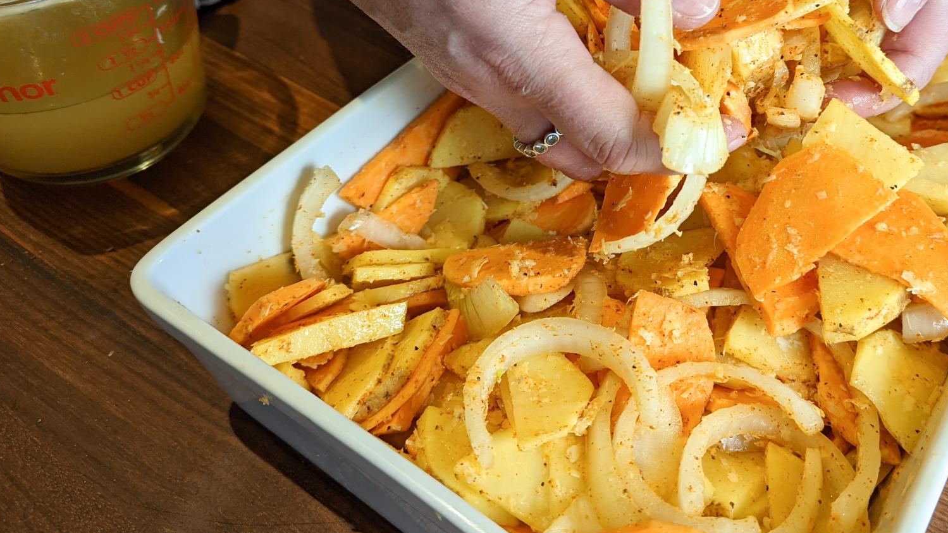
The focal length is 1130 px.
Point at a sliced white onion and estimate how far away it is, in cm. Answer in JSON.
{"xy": [556, 343], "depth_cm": 36.1}
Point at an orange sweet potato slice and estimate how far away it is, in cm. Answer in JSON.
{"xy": [806, 214], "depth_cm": 36.4}
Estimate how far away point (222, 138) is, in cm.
47.7
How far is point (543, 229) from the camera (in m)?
0.417
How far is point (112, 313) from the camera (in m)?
0.411
